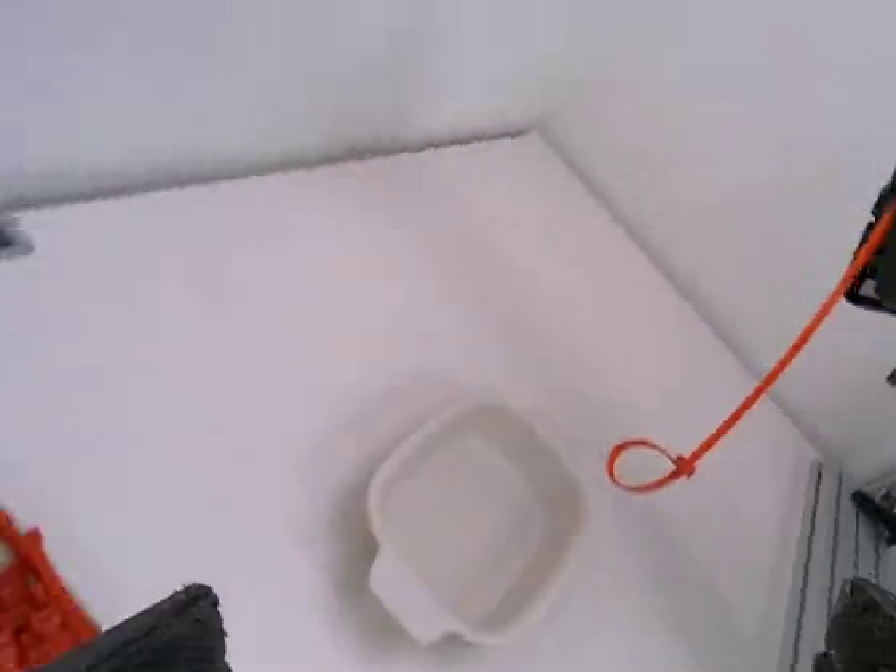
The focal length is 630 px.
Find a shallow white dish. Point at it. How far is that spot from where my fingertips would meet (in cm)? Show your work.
Where the fingertips would meet: pixel (528, 615), depth ≈ 9.5 cm
Shallow white dish: pixel (476, 509), depth ≈ 48.1 cm
Ahead = object depth - fingertip depth = 48.1 - 9.5 = 38.6 cm
Right of the fingertips ≈ -3.8 cm
Down from the fingertips ≈ 5.9 cm
Total distance = √(ahead² + right² + down²) = √(38.6² + (-3.8)² + 5.9²) = 39.2 cm
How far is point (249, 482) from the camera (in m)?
0.384
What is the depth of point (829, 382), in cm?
95.2
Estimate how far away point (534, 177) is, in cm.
89.4
